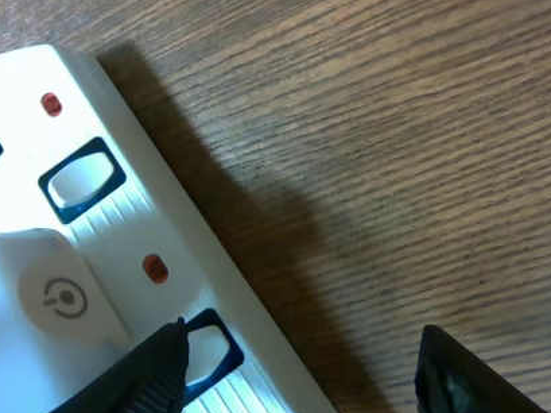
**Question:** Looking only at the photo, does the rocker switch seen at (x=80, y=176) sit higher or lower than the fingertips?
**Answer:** higher

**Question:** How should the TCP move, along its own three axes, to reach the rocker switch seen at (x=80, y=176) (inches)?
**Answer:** left by 2.3 inches / up by 1.0 inches / forward by 1.3 inches

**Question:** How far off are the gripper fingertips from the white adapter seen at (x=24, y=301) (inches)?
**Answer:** about 2.2 inches

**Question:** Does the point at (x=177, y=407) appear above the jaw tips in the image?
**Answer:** no

